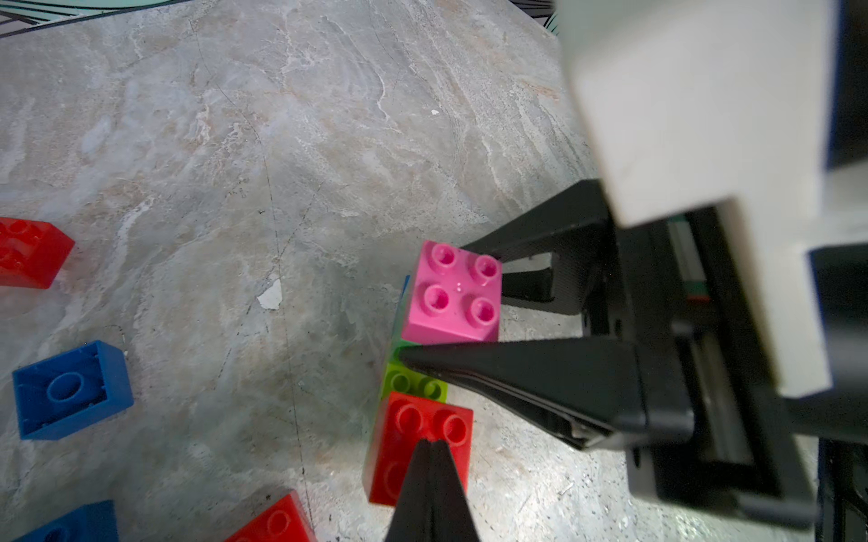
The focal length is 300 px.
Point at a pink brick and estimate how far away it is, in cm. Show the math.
Pixel: (453, 303)
Opposite edges: (448, 342), (465, 251)
Size in the image = √((465 - 448)² + (342 - 251)²) = 93 px
Actual size ≈ 3.2 cm
Distance = focal length · actual size / size in the image = 300 · 3.2 / 93 = 10.3 cm
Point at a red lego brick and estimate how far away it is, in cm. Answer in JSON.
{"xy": [411, 418], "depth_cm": 11.2}
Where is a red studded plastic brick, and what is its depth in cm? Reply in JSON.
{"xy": [281, 524], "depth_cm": 14.3}
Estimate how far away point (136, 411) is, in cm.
16.4
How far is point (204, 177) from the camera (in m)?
0.233
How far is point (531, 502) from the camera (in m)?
0.187
